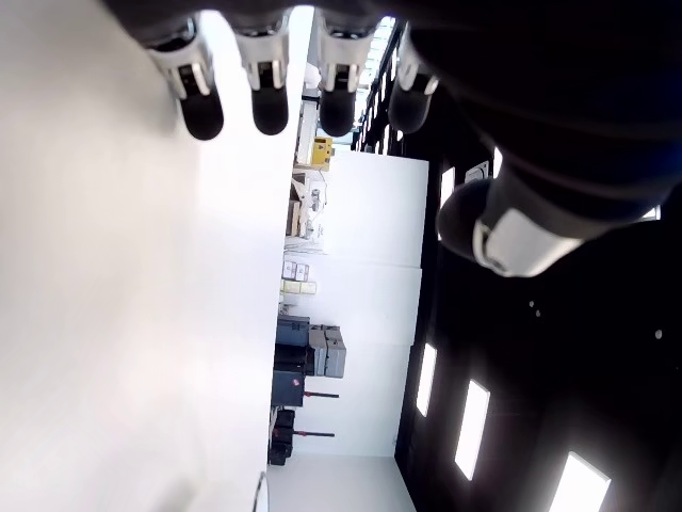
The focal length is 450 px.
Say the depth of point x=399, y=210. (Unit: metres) 3.476 m
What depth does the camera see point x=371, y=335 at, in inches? 140.6 in
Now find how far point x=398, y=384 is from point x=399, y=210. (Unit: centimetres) 142.1 cm
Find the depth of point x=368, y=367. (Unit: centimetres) 358.2 cm
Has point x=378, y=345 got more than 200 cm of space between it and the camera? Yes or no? Yes
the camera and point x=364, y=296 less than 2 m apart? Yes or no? No
